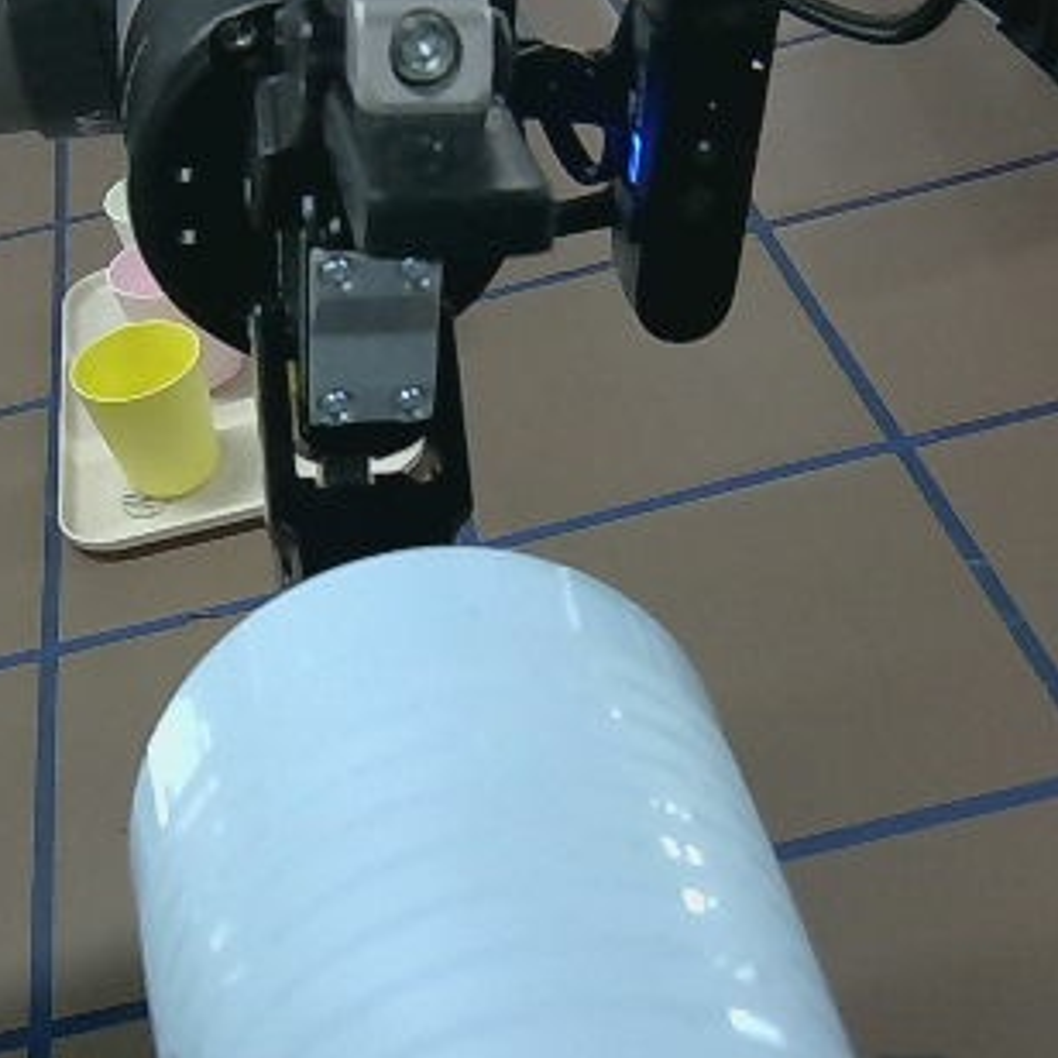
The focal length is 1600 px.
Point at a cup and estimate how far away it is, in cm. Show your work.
Position in the image: (139, 379)
Edges: (120, 332), (197, 486)
Span in the image = √((197 - 120)² + (486 - 332)²) = 172 px
Real span ≈ 10.1 cm
Depth = focal length · real span / span in the image = 1600 · 10.1 / 172 = 94.0 cm
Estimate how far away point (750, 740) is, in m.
0.740
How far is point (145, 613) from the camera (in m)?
0.881
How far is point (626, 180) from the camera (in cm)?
34.4
